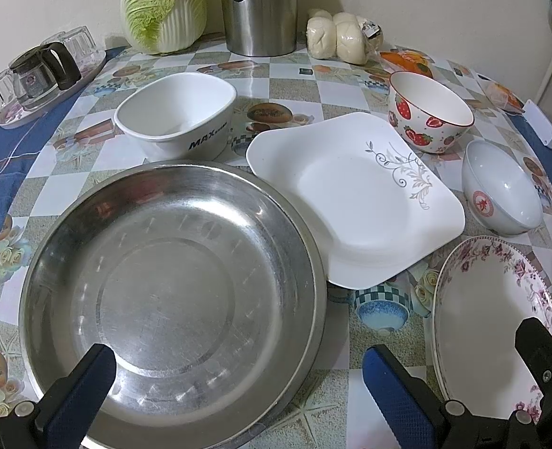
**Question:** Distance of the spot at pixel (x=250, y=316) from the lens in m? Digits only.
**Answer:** 0.199

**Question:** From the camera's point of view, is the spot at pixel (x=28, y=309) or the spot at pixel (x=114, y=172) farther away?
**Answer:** spot at pixel (x=114, y=172)

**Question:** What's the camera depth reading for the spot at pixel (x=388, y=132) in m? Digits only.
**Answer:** 0.285

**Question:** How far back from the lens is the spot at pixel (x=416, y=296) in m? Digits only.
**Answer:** 0.215

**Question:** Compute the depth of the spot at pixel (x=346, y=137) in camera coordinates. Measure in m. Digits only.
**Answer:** 0.290

